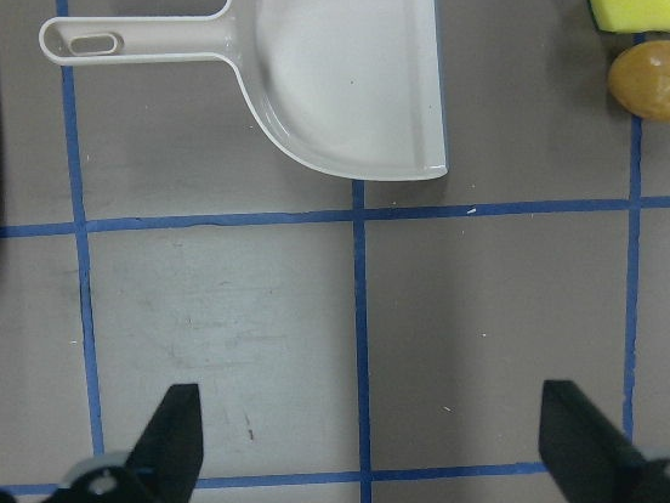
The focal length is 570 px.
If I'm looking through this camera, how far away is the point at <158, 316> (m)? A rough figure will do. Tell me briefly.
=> The camera is 0.49 m from the point at <158, 316>.
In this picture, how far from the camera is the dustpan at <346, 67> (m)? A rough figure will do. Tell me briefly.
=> It's about 0.47 m away.
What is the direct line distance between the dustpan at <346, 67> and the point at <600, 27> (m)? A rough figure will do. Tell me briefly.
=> I get 0.21 m.
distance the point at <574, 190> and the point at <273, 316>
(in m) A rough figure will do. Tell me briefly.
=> The distance is about 0.28 m.
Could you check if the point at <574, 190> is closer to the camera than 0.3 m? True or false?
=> False
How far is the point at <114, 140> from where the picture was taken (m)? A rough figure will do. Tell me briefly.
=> Its depth is about 0.47 m.
